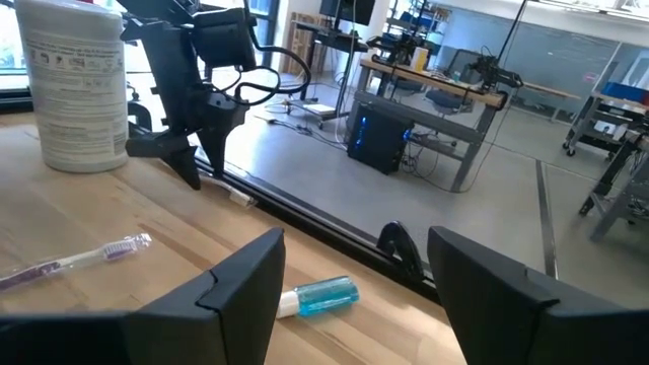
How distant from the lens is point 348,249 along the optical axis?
17.05 inches

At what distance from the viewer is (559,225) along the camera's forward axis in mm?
2890

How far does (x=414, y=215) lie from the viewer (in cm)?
248.0

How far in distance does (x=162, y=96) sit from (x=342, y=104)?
386.9 cm

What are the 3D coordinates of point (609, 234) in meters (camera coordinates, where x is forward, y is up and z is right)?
(2.921, -0.474, 2.511)

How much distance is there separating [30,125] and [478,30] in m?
4.42

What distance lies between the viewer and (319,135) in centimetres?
357.7

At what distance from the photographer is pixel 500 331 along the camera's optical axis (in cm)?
6.9

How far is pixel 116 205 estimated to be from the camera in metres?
0.42

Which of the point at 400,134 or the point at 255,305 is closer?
the point at 255,305

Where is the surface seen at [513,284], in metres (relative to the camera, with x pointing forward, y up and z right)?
(0.066, -0.021, 0.037)

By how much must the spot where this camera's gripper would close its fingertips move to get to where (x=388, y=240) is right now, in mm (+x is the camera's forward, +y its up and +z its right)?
(336, -61, 67)

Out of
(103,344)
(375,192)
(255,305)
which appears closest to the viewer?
(103,344)

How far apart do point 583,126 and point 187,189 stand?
5.54 meters

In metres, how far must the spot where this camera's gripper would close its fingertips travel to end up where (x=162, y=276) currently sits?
0.30

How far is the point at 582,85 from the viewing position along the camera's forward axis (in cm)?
446.4

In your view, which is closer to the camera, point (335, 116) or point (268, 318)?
point (268, 318)

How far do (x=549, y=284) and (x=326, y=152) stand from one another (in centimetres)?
314.9

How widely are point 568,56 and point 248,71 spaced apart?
5.47 meters

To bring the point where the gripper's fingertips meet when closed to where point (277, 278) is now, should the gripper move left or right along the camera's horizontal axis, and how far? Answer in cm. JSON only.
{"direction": "left", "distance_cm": 2.6}

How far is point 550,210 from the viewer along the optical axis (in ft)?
10.34

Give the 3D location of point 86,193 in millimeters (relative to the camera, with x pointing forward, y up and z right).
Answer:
(423, -14, -320)

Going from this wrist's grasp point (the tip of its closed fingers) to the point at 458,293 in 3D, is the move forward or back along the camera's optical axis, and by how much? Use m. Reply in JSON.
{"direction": "back", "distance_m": 0.024}

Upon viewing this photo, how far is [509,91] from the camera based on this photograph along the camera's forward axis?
10.414ft

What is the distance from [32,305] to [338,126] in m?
3.83

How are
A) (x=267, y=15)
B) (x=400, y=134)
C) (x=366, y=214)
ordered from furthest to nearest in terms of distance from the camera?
(x=267, y=15) > (x=400, y=134) > (x=366, y=214)

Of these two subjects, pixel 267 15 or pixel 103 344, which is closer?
pixel 103 344
